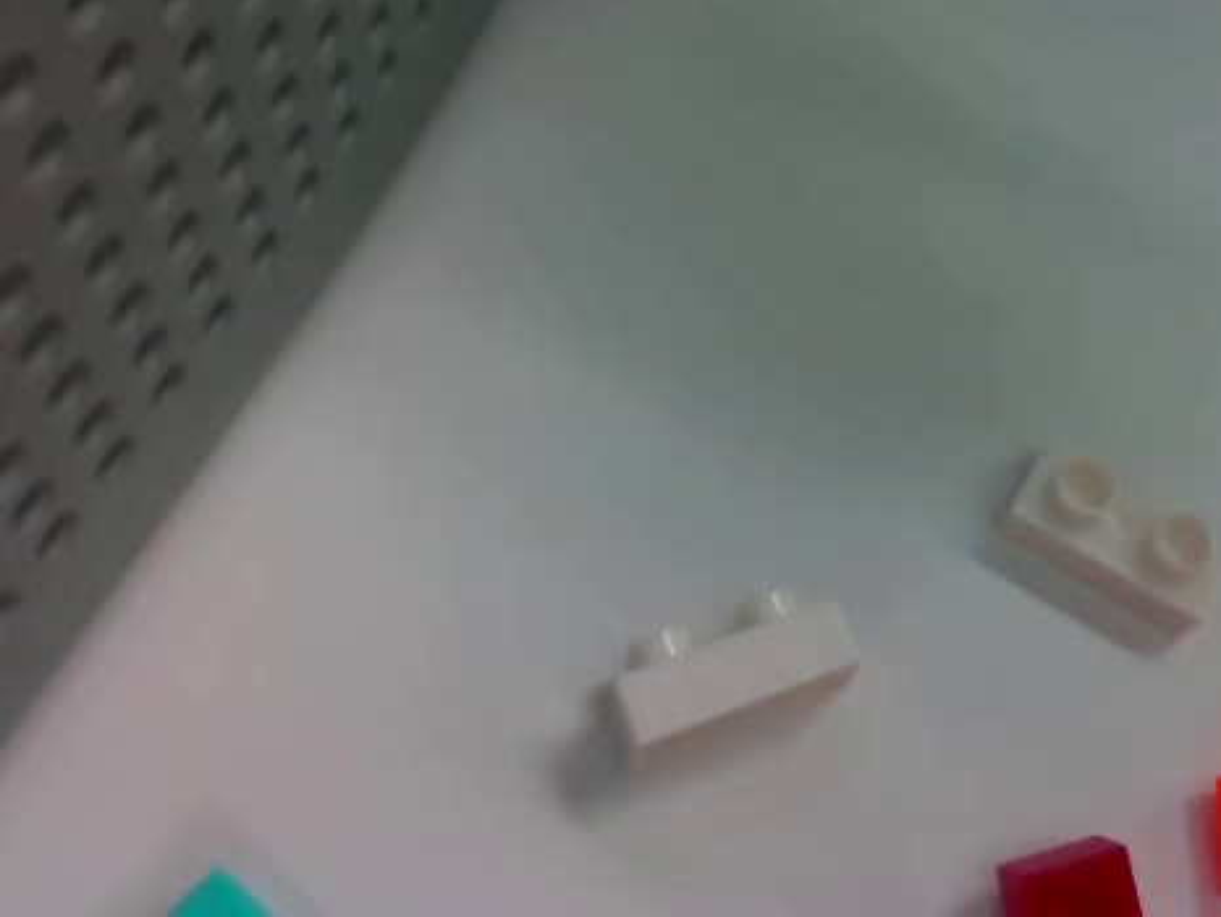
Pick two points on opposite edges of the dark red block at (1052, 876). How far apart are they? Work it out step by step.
True size ≈ 1.7 cm
Edges: (996, 876), (1133, 876)
Size in pixels = 1133 - 996 = 137 px
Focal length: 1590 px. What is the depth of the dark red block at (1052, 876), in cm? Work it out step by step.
Distance = focal length * true size / size in pixels = 1590 * 1.7 / 137 = 19.7 cm
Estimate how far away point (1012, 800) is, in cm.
22.1
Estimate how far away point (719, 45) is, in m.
0.267
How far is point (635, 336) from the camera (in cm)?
24.1
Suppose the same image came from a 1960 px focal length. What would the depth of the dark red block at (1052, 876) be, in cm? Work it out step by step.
Distance = focal length * true size / size in pixels = 1960 * 1.7 / 137 = 24.3 cm
